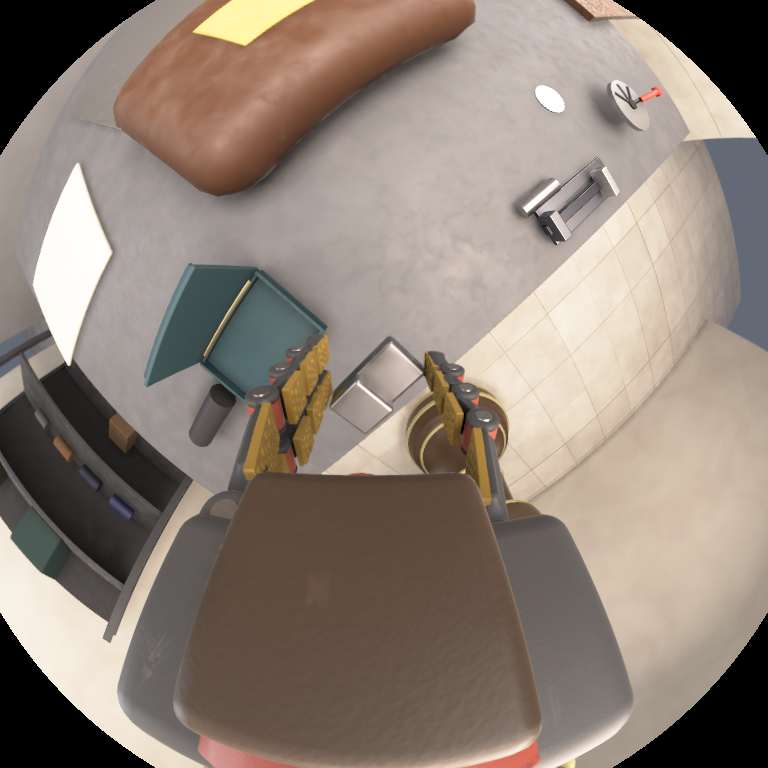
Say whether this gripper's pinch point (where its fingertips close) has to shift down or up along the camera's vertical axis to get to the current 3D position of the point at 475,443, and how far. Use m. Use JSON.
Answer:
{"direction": "down", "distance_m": 0.027}

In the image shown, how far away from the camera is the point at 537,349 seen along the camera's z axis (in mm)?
1207

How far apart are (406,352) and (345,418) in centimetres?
5.9

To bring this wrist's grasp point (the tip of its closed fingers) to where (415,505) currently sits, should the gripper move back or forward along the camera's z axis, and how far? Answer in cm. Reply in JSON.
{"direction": "back", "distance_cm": 14.0}

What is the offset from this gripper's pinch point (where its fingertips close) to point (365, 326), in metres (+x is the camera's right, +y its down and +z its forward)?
(-0.024, -0.083, 0.239)

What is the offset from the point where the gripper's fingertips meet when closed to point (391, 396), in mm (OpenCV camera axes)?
(10, 14, 14)

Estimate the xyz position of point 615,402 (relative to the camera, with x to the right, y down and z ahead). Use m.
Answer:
(1.600, 0.128, 1.374)

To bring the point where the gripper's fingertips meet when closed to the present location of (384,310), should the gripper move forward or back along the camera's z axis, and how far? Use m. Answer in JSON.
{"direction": "forward", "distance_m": 0.227}

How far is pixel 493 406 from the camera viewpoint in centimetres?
117.1

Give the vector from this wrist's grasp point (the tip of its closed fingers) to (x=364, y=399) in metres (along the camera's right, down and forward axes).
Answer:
(-0.008, 0.015, 0.002)

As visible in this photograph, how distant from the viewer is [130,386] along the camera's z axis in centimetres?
44.7

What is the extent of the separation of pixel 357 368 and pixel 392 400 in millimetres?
32

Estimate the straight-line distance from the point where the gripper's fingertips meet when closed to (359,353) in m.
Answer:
0.265

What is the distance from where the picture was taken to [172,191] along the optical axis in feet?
0.907

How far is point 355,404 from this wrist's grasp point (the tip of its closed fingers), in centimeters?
2.3

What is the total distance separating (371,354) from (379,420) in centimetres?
4.4

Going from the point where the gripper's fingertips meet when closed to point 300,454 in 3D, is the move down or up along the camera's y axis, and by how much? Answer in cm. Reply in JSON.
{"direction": "down", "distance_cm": 3.9}

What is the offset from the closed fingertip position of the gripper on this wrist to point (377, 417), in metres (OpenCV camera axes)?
(0.000, 0.027, 0.008)

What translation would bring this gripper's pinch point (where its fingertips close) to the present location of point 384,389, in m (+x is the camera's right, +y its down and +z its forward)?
(0.005, 0.009, 0.011)

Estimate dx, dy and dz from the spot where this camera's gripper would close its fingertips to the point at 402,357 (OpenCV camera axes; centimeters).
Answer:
(1.6, -1.2, 0.1)
